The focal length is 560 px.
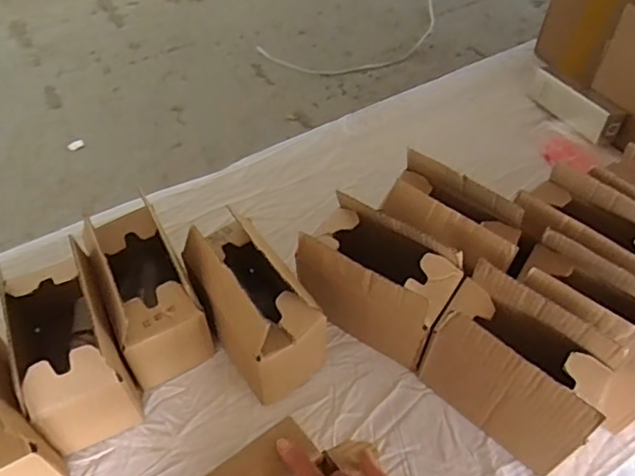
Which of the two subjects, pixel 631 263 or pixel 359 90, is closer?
pixel 631 263

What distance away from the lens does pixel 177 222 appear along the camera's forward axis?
874mm

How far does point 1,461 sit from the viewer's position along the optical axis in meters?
0.533

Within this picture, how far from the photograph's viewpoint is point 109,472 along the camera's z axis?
636mm

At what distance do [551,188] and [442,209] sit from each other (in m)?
0.177

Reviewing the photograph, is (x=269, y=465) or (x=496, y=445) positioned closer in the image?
(x=269, y=465)

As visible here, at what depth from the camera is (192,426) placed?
66.8 centimetres

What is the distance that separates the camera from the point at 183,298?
24.91 inches

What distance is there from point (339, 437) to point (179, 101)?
6.177ft

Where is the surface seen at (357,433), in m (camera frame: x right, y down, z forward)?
(0.048, 0.233, 0.669)

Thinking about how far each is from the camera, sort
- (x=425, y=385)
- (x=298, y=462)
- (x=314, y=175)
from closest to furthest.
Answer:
(x=298, y=462)
(x=425, y=385)
(x=314, y=175)

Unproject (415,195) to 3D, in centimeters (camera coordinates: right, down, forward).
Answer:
(12.2, -5.4, 69.7)

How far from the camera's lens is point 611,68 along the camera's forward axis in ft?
3.167

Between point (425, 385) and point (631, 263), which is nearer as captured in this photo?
point (631, 263)

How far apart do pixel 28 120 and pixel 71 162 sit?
306 millimetres

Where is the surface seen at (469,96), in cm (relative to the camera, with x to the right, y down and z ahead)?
(30.5, -28.2, 111.6)

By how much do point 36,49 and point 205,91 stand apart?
2.907ft

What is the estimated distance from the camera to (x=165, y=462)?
0.642 metres

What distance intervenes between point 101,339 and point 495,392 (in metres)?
0.418

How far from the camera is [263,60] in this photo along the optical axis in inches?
104.11

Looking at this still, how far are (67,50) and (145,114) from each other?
0.640 meters

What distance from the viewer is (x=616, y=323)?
587mm

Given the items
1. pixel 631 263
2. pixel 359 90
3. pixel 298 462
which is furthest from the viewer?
pixel 359 90
